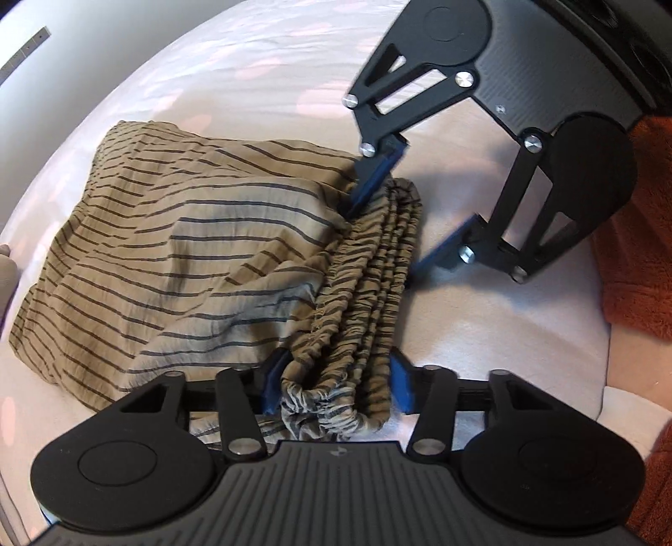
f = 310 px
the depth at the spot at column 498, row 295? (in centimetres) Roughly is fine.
approx. 16 centimetres

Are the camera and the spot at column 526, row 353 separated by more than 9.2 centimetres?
yes

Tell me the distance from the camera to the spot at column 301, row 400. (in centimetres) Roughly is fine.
approx. 11 centimetres

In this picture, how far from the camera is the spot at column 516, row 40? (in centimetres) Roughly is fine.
approx. 8 centimetres

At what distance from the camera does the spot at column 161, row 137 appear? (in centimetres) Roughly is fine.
approx. 27 centimetres

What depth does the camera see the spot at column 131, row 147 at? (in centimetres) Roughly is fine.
approx. 27 centimetres

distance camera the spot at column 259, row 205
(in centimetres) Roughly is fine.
approx. 16 centimetres

